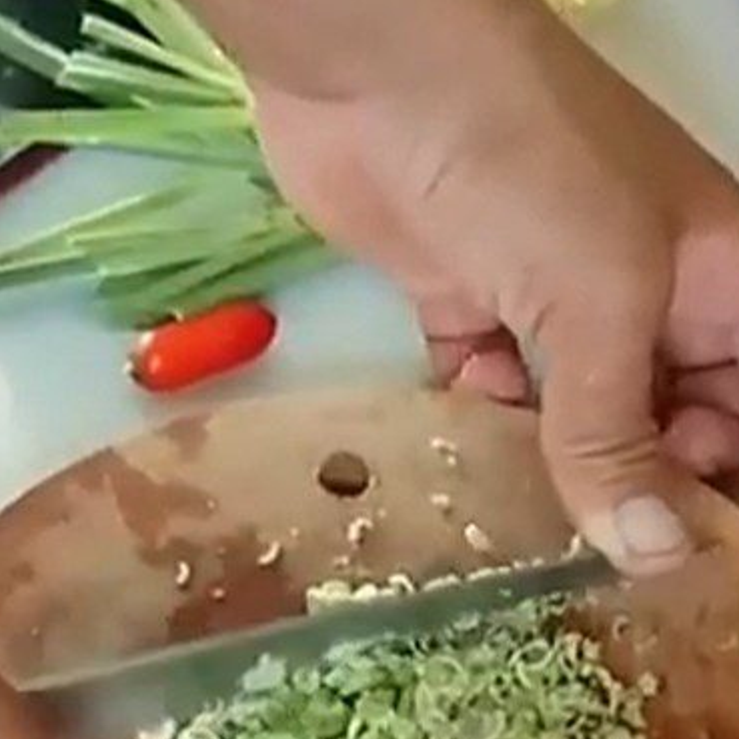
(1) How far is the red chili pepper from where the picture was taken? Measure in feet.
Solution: 4.3 feet.
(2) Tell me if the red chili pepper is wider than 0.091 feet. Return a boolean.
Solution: False
